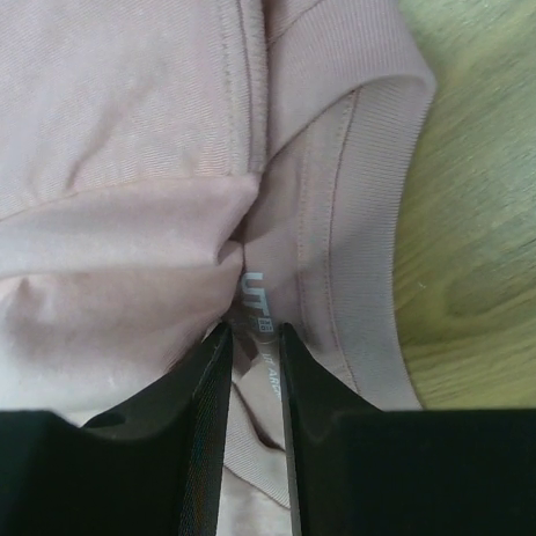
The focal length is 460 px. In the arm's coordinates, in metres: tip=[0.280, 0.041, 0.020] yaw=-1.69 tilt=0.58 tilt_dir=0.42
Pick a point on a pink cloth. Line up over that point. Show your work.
Pink cloth: pixel (120, 163)
Going straight down, the gripper lands at: (258, 326)
Offset right in the picture ≈ -0.043 m
Offset up in the picture ≈ 0.052 m
Picture right, in the arm's axes = (cos(yaw), sin(yaw)) = (cos(-1.69), sin(-1.69)) = (-0.119, -0.993)
Picture up, in the arm's axes = (-sin(yaw), cos(yaw)) = (0.993, -0.119)
Move = offset right × picture right + offset up × picture up = -0.043 × (-0.119, -0.993) + 0.052 × (0.993, -0.119) = (0.057, 0.037) m
Target = tip + move = (0.280, 0.041) + (0.057, 0.037) = (0.337, 0.078) m
Length of the move = √(0.057² + 0.037²) = 0.068 m
Lined up to begin with (within 0.02 m)? 0.068 ≥ 0.02, so no
